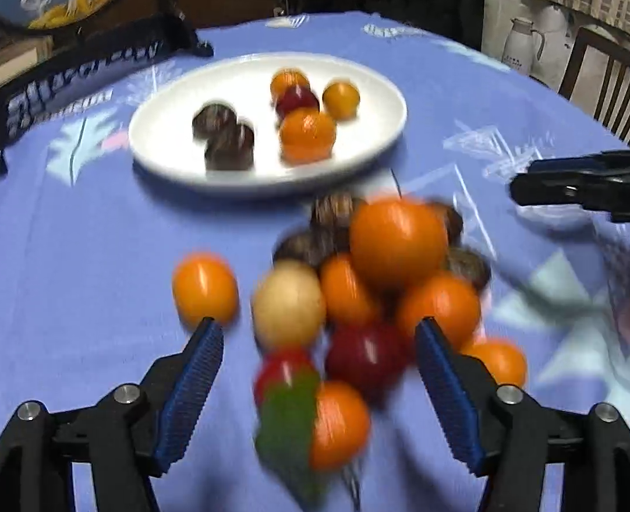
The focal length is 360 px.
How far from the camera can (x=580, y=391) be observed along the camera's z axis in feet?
0.445

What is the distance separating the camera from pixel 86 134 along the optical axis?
347 mm

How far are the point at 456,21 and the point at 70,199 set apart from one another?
66.39 inches

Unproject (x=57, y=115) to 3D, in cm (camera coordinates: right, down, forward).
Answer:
(-38.3, -20.1, 39.8)

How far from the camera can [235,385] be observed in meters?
0.167

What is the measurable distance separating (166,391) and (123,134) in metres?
0.353

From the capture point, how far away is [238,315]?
0.640ft

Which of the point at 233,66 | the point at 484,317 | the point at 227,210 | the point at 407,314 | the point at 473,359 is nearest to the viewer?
the point at 473,359

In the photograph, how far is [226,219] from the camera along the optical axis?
0.247m

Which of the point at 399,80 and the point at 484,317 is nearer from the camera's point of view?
the point at 484,317

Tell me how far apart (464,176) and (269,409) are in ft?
0.806

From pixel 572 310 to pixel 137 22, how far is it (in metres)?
0.657

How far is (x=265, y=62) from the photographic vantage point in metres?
0.382

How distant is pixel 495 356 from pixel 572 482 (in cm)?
8.7

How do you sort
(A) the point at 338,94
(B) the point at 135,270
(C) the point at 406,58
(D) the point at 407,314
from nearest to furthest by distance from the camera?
(D) the point at 407,314
(B) the point at 135,270
(A) the point at 338,94
(C) the point at 406,58

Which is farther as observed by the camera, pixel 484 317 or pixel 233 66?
pixel 233 66

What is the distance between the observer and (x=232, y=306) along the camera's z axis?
0.183 m

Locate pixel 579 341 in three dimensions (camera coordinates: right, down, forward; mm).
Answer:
(147, 50, 156)

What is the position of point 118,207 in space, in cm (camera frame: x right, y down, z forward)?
(-15.9, -3.8, 25.7)

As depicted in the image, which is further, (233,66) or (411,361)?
(233,66)

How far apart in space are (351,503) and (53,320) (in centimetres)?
20.4

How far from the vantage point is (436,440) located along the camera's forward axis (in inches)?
5.67

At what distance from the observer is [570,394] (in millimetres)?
138
